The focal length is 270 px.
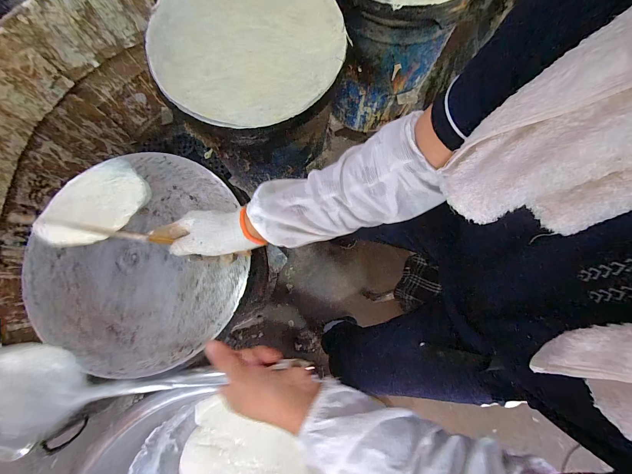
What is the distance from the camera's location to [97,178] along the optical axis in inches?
20.02

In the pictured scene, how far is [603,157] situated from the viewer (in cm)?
15.0

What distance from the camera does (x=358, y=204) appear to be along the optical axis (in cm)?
34.9

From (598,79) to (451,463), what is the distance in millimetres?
316

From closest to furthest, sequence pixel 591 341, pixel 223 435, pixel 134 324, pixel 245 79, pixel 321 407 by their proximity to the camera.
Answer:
pixel 591 341 → pixel 321 407 → pixel 134 324 → pixel 245 79 → pixel 223 435

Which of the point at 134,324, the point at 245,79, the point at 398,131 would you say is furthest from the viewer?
the point at 245,79

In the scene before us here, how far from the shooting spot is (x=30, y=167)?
866 mm

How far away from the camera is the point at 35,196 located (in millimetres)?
889

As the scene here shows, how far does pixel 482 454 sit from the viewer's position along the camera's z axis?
26.1 cm

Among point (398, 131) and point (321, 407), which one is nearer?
point (321, 407)

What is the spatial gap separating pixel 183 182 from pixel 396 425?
499 mm

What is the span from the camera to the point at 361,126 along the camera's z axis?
40.95 inches

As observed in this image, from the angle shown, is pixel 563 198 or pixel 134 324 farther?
pixel 134 324

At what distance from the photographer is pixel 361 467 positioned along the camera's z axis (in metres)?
0.250

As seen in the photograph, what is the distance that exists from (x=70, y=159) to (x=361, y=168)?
46.03 inches

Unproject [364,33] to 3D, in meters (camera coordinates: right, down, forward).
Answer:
(0.118, -0.493, 0.658)

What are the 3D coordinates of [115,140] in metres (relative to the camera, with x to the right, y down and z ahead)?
(-0.815, -0.393, 1.103)

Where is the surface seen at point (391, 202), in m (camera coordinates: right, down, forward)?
(0.093, -0.042, 0.334)

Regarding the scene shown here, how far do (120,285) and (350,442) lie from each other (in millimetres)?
442

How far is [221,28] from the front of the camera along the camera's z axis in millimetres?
532

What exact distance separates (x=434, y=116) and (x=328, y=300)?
93.2 cm

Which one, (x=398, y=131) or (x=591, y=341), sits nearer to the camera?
(x=591, y=341)

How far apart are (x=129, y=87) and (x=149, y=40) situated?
23.28 inches
